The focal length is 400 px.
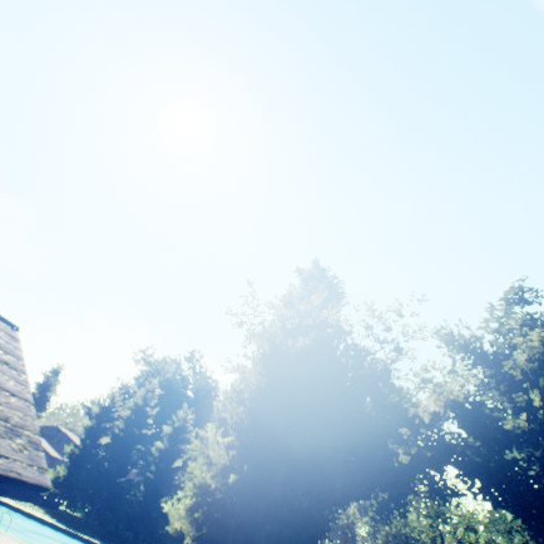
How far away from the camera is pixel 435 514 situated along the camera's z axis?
66889 mm

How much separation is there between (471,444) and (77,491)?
40450mm

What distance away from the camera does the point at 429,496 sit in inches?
1736

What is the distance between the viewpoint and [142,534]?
131 feet

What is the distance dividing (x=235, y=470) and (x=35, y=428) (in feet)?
75.2

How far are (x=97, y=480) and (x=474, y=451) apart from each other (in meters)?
36.6

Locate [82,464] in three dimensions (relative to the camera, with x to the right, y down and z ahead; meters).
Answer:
(-19.59, 19.79, 42.04)

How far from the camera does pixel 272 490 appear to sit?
79.2 ft

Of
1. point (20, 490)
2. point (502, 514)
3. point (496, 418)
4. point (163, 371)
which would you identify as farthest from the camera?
point (163, 371)

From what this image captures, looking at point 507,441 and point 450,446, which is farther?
point 450,446

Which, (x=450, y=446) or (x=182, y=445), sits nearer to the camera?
(x=182, y=445)

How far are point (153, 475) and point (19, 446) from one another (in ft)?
127

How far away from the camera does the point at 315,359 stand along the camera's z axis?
2777 cm

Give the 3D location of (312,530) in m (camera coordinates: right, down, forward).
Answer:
(2.50, 16.01, 25.66)

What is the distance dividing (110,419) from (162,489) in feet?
34.2

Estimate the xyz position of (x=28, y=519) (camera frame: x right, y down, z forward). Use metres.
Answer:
(-19.04, 19.28, 31.98)

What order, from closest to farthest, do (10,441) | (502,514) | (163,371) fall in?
(10,441) → (502,514) → (163,371)

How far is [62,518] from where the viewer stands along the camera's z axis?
1397 inches

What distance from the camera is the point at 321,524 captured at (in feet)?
79.1

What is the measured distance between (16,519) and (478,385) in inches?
1721

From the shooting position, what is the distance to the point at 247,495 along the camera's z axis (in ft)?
82.1

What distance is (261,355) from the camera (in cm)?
3256

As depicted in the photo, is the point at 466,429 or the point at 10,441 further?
the point at 466,429
